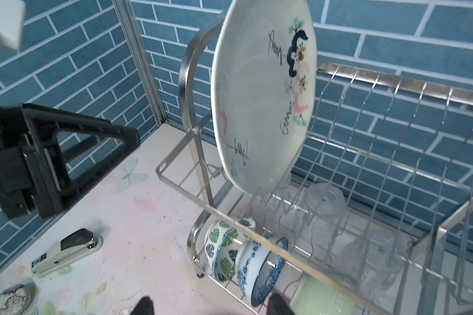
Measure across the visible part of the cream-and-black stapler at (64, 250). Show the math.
Physical size ≈ 6.0 cm
Edge pixels: (60, 240), (71, 263)
Apparent size = √((71 − 60)² + (263 − 240)²) = 25 px
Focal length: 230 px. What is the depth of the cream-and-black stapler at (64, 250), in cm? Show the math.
Depth = focal length × physical size ÷ apparent size = 230 × 6.0 ÷ 25 = 55.2 cm
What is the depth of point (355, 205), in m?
0.560
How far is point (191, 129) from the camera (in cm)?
28.9
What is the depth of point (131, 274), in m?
0.519
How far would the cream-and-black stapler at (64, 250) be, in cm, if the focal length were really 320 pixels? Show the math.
Depth = focal length × physical size ÷ apparent size = 320 × 6.0 ÷ 25 = 76.8 cm
